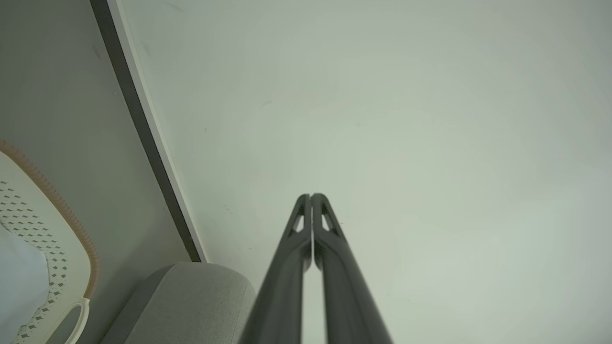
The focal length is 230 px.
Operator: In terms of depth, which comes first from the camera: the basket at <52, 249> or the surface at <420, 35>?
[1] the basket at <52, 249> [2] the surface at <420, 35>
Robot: 1
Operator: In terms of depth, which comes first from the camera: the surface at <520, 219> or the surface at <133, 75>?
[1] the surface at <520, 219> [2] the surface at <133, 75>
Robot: 2
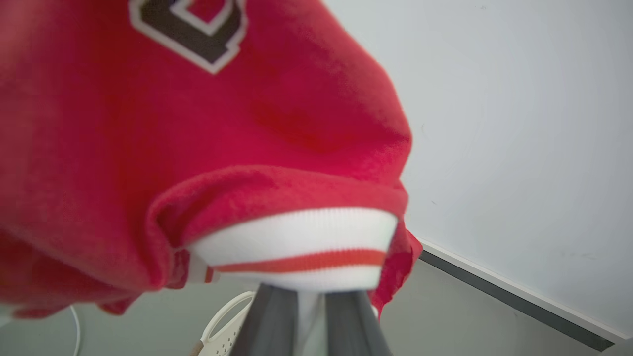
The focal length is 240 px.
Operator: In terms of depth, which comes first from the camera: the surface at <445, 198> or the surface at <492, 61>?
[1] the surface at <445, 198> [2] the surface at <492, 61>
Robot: 2
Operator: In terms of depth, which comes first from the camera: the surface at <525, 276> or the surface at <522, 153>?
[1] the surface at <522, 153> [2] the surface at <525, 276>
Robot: 1
